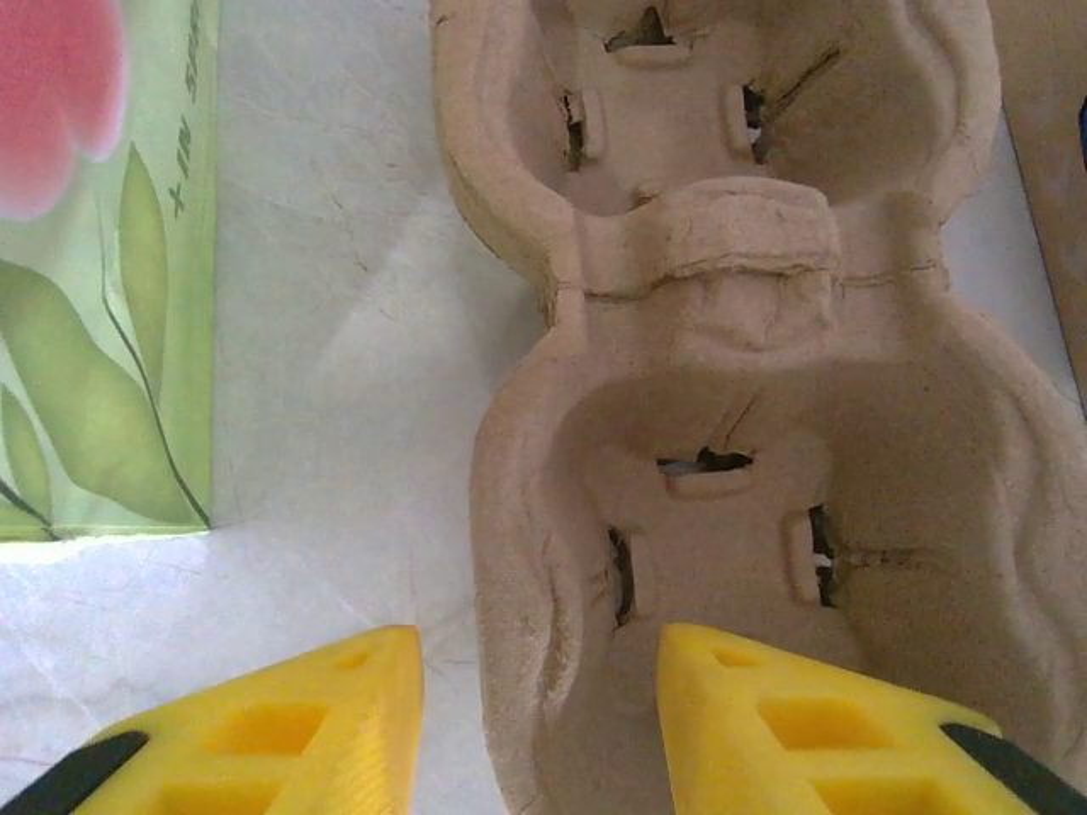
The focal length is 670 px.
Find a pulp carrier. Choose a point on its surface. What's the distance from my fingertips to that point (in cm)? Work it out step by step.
Where the fingertips would meet: at (539, 662), depth ≈ 9.3 cm
Pulp carrier: at (749, 423), depth ≈ 13.5 cm
Forward = object depth - fingertip depth = 13.5 - 9.3 = 4.2 cm
Right of the fingertips ≈ 4.3 cm
Down from the fingertips ≈ -3.2 cm
Total distance = √(forward² + right² + down²) = √(4.2² + 4.3² + (-3.2)²) = 6.8 cm
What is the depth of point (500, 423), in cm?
11.2
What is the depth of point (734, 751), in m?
0.062
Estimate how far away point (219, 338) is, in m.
0.170
